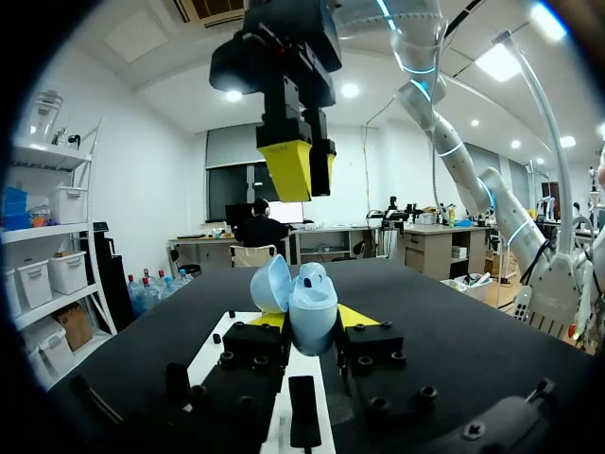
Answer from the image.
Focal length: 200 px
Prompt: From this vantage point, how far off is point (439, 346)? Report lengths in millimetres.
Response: Roughly 191 millimetres.

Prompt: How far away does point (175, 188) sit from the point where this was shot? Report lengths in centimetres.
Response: Looks like 231.7 centimetres.

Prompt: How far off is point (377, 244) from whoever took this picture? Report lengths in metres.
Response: Its depth is about 2.524 metres.

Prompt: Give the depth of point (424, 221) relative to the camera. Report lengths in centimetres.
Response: Depth: 235.2 centimetres.

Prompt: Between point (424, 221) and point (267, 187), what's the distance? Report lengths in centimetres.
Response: They're about 230.5 centimetres apart.

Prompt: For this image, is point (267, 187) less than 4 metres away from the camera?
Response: Yes.

